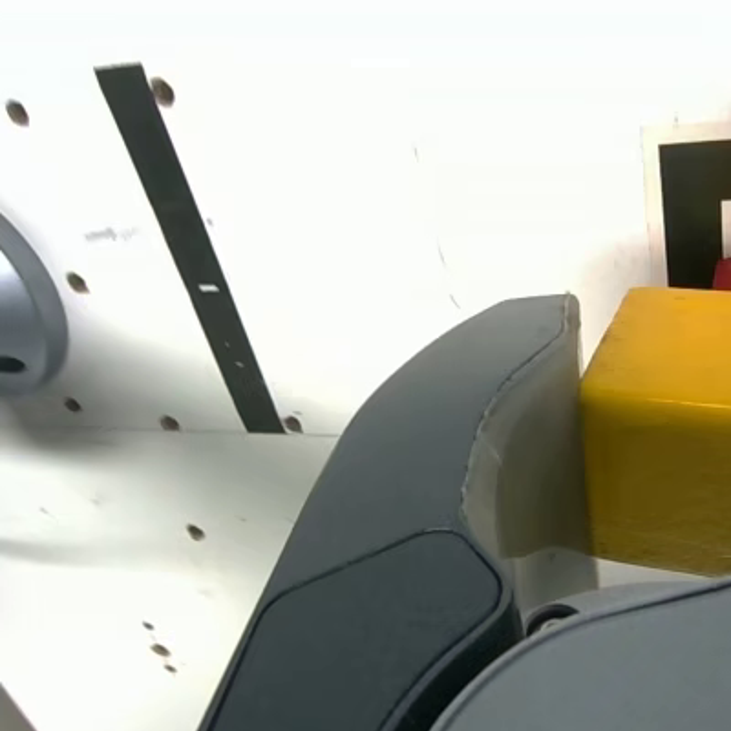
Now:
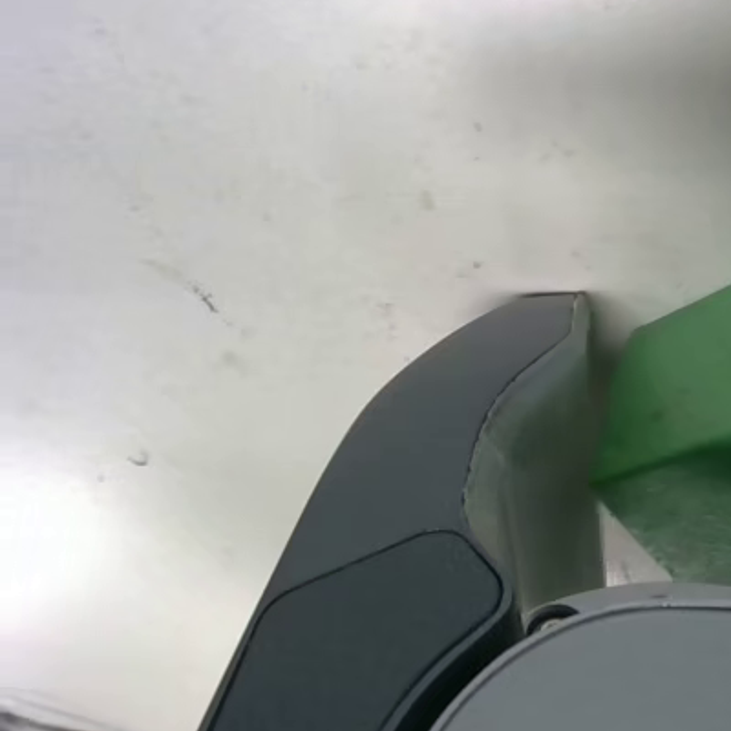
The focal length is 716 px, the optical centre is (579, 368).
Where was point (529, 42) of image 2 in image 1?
hidden
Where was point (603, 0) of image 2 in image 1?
hidden
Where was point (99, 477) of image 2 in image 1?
hidden
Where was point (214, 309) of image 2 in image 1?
hidden
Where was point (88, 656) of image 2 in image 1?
out of view
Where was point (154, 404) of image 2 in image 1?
hidden
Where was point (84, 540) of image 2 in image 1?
out of view
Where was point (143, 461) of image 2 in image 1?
hidden
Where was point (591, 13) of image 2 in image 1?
hidden
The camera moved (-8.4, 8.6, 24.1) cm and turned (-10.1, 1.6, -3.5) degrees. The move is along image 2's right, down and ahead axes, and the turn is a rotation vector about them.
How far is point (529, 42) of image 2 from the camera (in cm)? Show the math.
Match in image 1: hidden, so can't triangulate
Depth ≈ 10.7 cm
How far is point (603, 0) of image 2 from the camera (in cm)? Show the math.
Match in image 1: hidden, so can't triangulate
Depth ≈ 10.1 cm
